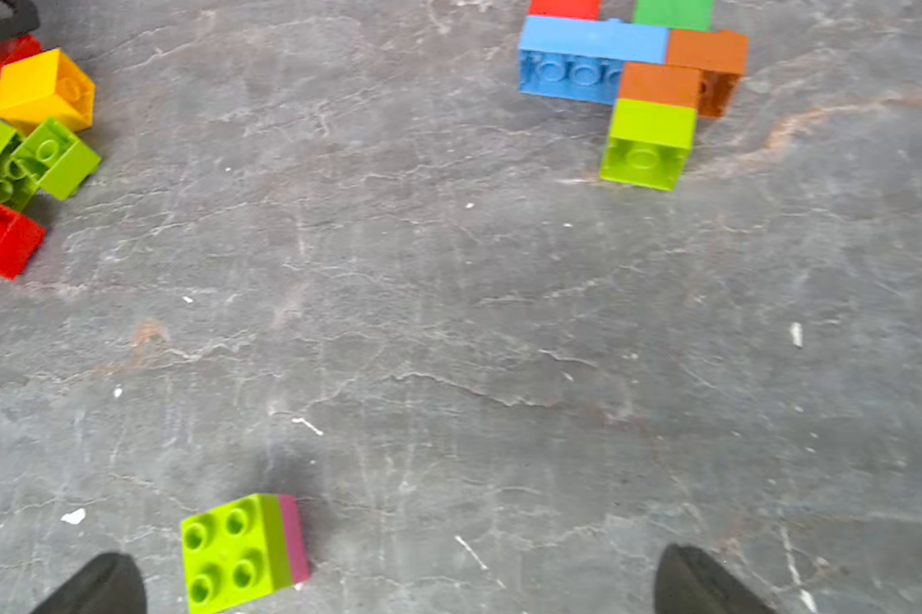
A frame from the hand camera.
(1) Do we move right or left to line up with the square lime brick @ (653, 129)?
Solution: Right for the square lime brick @ (653, 129).
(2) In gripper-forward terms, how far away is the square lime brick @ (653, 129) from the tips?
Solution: Estimated 0.167 meters.
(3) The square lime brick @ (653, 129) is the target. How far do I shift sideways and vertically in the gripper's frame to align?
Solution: You'd move 0.104 meters to the right and 0.032 meters up.
